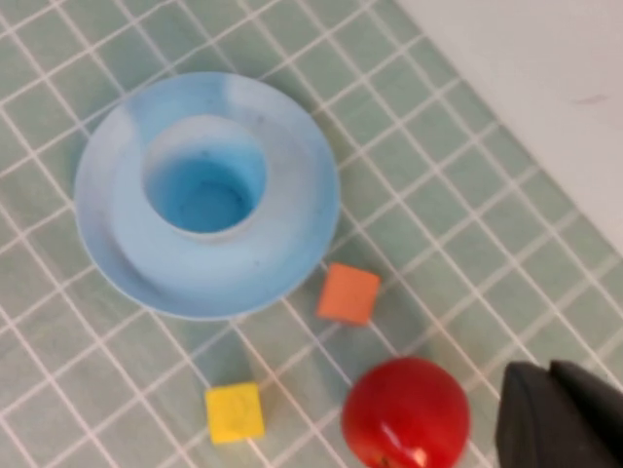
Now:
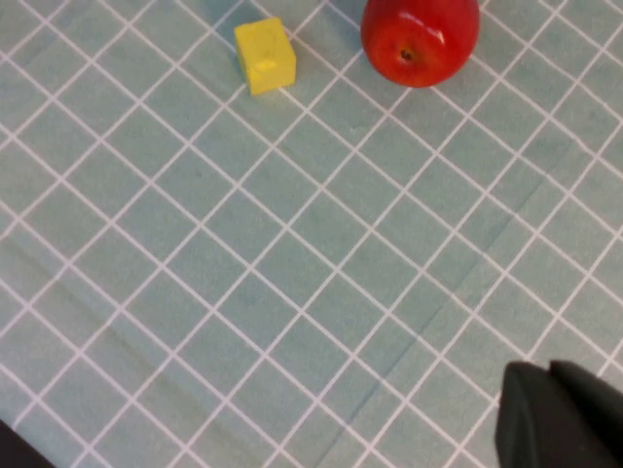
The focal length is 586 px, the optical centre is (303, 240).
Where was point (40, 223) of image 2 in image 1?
out of view
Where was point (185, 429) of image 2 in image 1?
out of view
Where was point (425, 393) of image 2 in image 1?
out of view
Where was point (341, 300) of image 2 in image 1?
out of view
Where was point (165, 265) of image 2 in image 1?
out of view
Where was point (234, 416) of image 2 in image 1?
out of view
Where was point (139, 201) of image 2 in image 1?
out of view
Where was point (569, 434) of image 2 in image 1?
on the gripper
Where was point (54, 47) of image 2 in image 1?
[15, 356]
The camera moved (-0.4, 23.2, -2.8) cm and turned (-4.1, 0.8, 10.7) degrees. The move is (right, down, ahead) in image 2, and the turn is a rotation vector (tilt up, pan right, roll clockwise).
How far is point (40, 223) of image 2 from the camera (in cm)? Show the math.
Same point in image 1: out of view, so can't triangulate
Depth ≈ 41.8 cm
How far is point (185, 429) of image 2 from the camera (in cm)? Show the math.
Same point in image 1: out of view, so can't triangulate
Depth ≈ 39.9 cm
